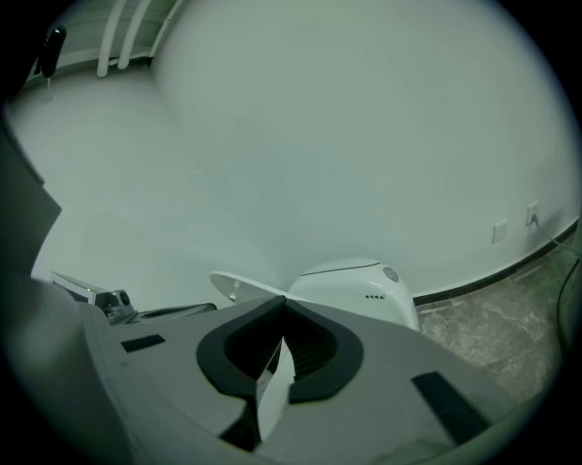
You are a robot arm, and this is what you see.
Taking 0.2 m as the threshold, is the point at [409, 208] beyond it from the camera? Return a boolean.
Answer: True
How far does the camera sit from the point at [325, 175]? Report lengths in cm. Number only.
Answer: 44.8
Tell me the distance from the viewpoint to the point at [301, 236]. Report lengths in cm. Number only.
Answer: 63.8
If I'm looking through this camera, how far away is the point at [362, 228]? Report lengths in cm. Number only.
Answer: 48.5
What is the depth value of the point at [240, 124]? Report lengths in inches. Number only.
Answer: 18.4
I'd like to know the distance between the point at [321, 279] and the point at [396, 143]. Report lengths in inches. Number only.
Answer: 17.2
